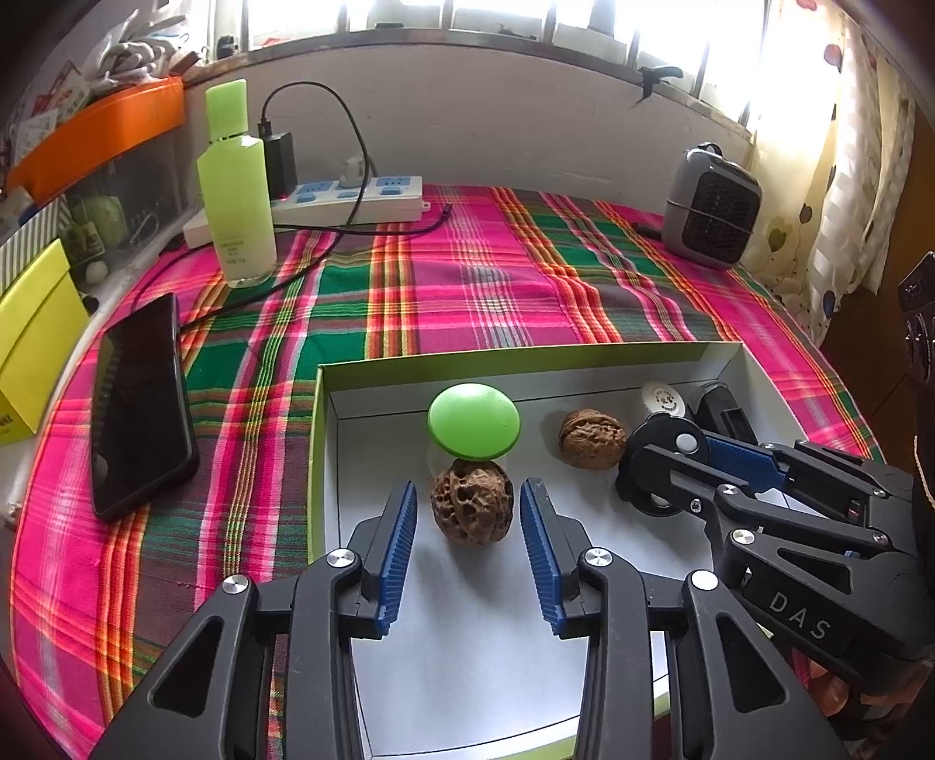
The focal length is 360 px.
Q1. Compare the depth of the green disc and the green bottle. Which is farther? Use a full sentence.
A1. From the camera's viewpoint, the farther of the green disc and the green bottle is the green bottle.

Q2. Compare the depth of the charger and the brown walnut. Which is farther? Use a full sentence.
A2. From the camera's viewpoint, the farther of the charger and the brown walnut is the charger.

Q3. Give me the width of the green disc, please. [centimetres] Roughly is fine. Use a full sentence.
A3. For the green disc, the width is 3 centimeters.

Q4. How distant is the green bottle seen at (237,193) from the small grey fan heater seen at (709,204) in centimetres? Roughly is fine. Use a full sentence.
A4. distance from the small grey fan heater to the green bottle is roughly 43 centimeters

